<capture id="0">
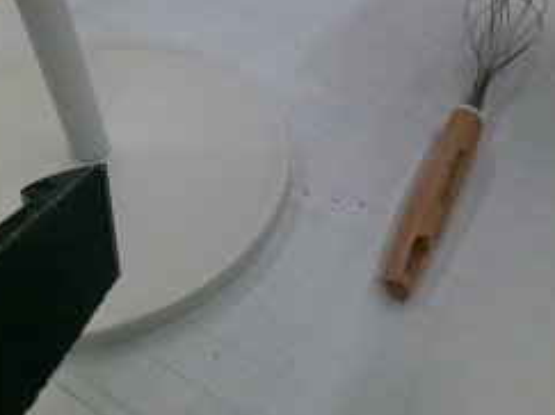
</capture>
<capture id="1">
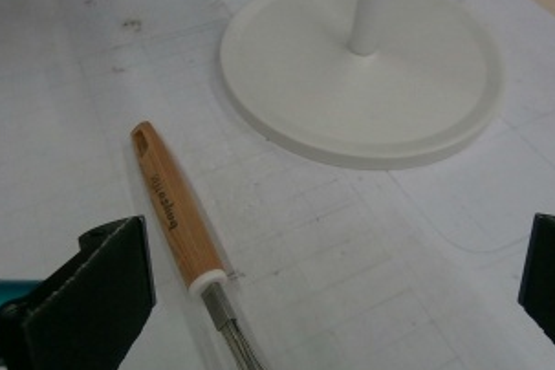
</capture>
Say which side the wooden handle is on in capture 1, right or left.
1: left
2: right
1
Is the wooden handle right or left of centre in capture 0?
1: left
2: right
2
